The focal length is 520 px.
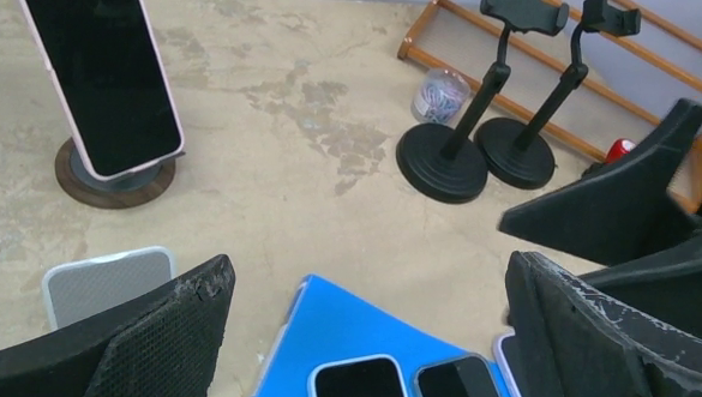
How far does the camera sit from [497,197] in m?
0.597

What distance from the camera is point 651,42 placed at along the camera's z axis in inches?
27.60

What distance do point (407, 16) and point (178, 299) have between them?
739mm

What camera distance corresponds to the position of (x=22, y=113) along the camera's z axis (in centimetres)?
48.5

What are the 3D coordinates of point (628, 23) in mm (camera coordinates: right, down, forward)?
(293, -185, 508)

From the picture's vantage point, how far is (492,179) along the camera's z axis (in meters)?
0.613

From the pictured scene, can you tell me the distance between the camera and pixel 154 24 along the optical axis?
0.603 m

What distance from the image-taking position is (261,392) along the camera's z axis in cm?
38.0

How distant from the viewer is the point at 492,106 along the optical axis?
0.698 m

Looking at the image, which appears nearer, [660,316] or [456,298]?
[660,316]

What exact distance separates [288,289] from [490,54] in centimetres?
50.8

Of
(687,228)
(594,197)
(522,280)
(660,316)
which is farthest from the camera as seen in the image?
(594,197)

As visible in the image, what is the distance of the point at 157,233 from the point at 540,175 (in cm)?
43.5

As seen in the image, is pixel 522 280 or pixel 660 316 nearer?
pixel 522 280

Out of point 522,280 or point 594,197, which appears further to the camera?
point 594,197

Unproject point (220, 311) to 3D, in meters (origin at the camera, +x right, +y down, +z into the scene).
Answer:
(-0.034, 0.030, 0.142)

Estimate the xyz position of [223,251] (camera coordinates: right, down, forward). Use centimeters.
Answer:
(-10.8, 4.5, 46.0)

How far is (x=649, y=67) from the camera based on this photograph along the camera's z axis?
2.475 feet

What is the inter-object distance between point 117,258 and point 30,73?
12.43 inches

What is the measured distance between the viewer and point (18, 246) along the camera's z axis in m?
0.415

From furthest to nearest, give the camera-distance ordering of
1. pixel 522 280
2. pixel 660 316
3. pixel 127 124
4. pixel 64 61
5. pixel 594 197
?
pixel 127 124, pixel 64 61, pixel 594 197, pixel 660 316, pixel 522 280

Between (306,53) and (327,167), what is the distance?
18.4 centimetres

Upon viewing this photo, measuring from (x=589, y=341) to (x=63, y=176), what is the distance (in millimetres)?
461
